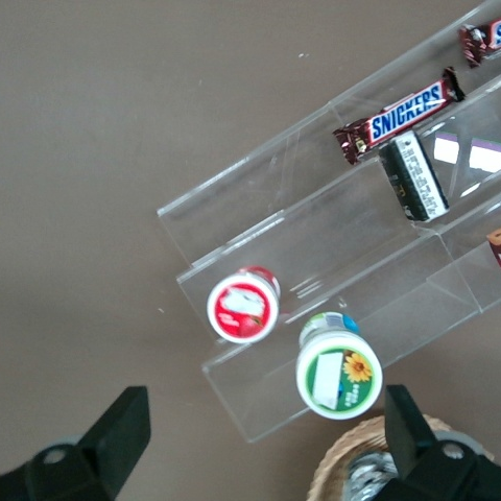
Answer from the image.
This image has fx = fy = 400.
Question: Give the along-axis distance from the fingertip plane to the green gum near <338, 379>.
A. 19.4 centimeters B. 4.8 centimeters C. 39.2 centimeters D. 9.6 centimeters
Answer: D

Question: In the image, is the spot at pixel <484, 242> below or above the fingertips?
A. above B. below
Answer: A

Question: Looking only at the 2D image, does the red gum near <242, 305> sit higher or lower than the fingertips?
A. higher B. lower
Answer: A

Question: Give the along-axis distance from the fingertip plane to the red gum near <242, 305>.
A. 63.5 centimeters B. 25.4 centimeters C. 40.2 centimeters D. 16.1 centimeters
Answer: D

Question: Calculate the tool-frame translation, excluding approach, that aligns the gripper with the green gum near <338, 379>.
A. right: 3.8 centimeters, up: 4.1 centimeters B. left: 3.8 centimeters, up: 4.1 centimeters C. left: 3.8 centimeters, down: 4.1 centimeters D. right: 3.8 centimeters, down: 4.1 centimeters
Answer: D

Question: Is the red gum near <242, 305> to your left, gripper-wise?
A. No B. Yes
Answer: B

